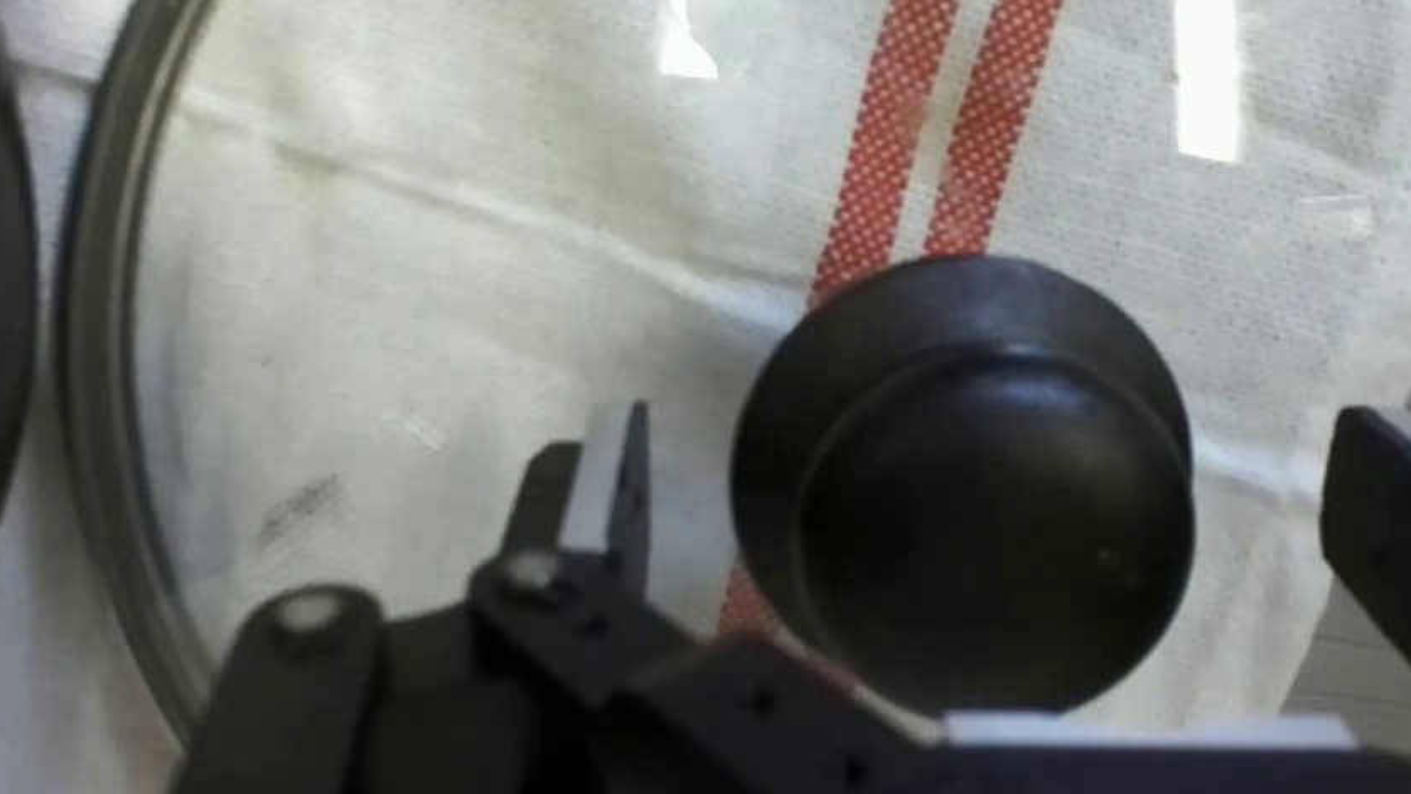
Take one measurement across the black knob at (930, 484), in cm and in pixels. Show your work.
True size ≈ 5.6 cm
Edges: (731, 490), (1191, 478)
Size in the image = √((1191 - 731)² + (490 - 478)²) = 460 px
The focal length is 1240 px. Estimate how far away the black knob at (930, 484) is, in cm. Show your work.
Distance from the camera = focal length · true size / size in the image = 1240 · 5.6 / 460 = 15.1 cm
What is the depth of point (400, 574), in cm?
20.3
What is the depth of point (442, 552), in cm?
20.2
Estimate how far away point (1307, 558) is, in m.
0.21
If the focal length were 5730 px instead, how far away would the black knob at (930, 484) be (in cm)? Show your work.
Distance from the camera = focal length · true size / size in the image = 5730 · 5.6 / 460 = 69.8 cm
